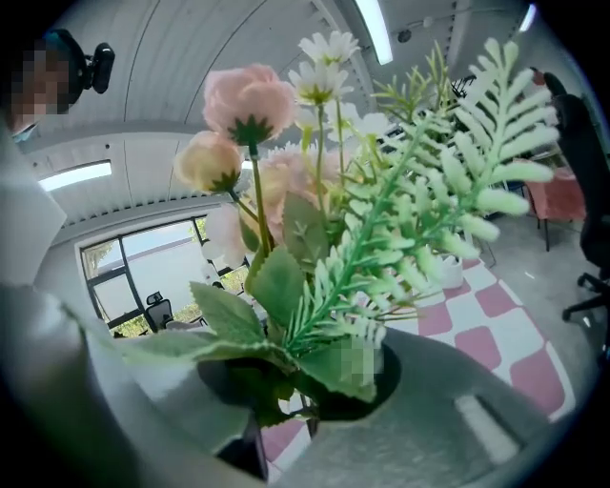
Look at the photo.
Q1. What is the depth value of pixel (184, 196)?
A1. 8.3 ft

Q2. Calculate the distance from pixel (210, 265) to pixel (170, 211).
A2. 4.8 ft

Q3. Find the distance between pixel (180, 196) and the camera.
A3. 8.1 ft

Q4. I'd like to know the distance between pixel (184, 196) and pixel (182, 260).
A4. 4.6 ft

